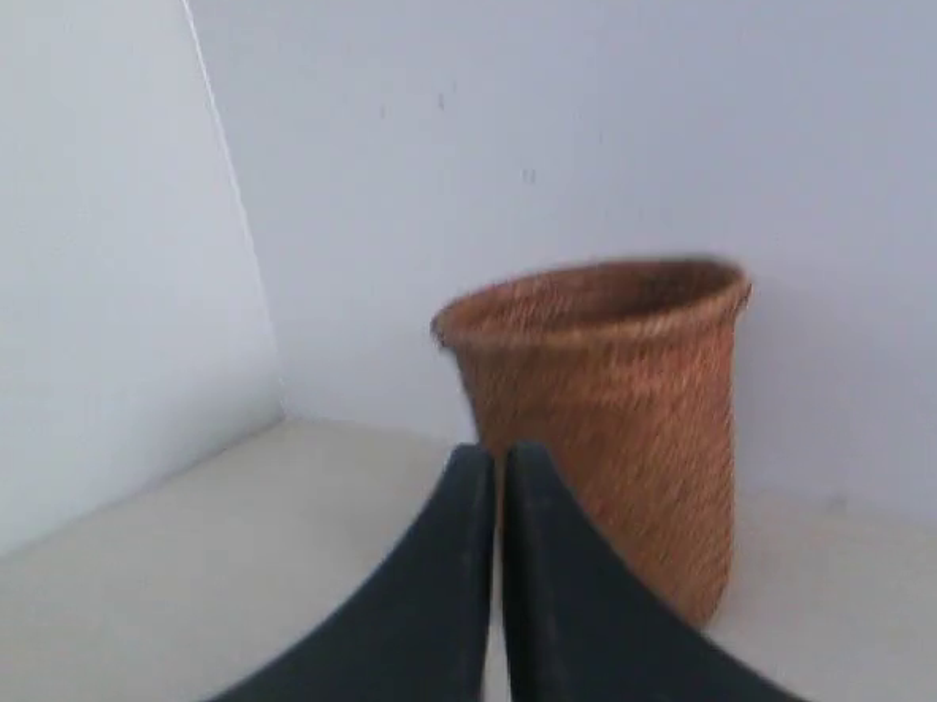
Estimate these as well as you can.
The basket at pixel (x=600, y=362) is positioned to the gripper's right.
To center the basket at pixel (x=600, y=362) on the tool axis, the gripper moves 70 mm to the right and 160 mm down.
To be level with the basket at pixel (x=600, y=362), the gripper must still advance 382 mm.
